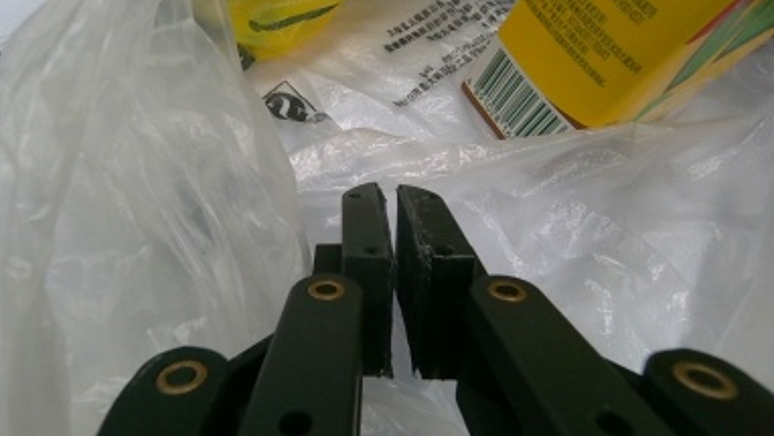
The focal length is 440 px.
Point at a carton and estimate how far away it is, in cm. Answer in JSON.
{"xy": [623, 43], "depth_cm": 10.1}
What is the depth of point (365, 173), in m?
0.11
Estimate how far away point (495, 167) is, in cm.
11.8
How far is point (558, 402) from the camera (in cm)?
5.1
